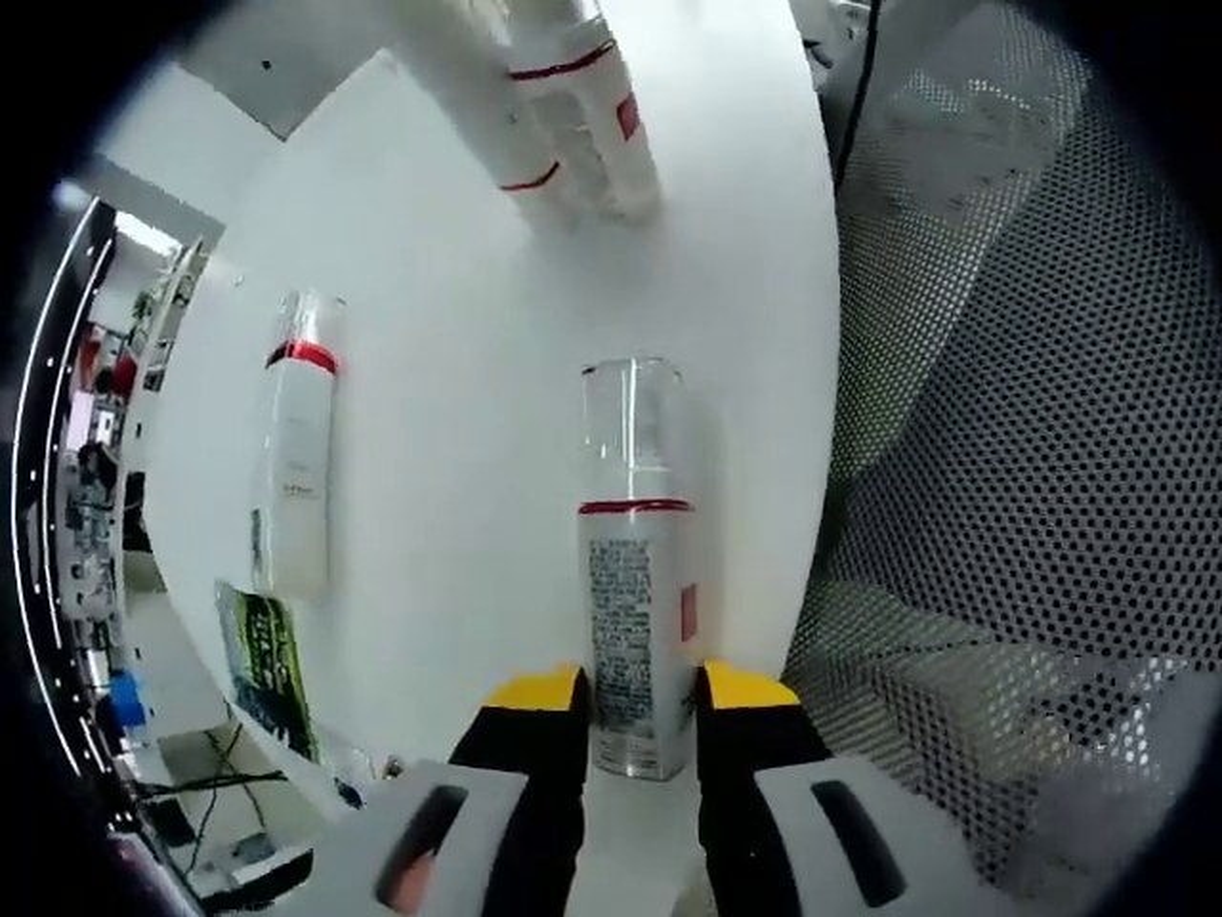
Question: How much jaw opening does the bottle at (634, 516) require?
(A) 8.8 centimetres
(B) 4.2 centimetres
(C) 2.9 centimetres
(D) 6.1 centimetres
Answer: C

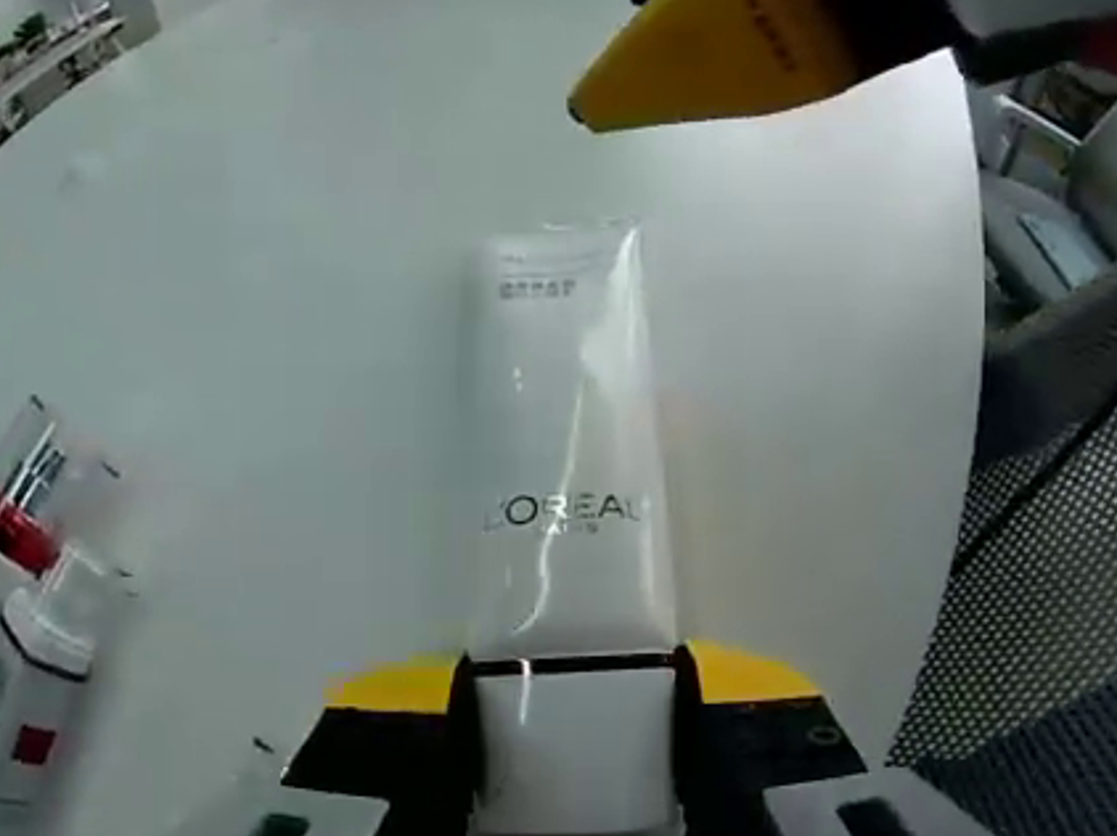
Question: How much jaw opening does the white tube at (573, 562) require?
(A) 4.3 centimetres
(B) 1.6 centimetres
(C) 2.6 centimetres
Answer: A

